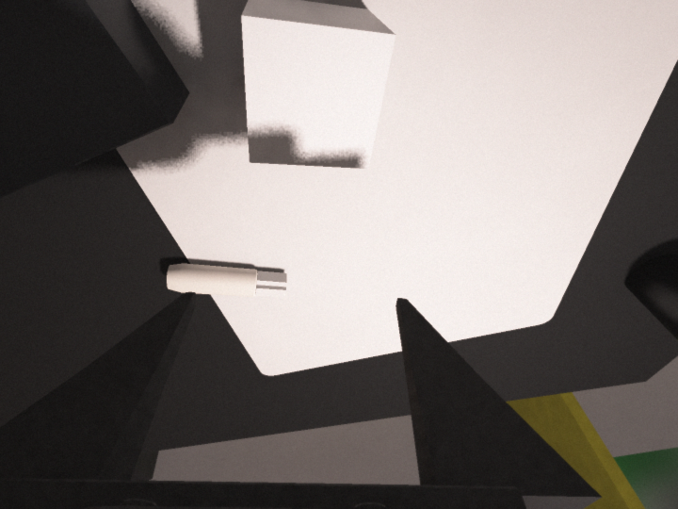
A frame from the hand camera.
The side offset from the fingertips to the surface at (59, 101) works out to 6.0 centimetres to the left.
The forward offset of the plug from the gripper's fingertips along the tool axis is 4.6 centimetres.
The fingertips would draw level with the cube at (314, 82) after a forward move of 2.1 centimetres.
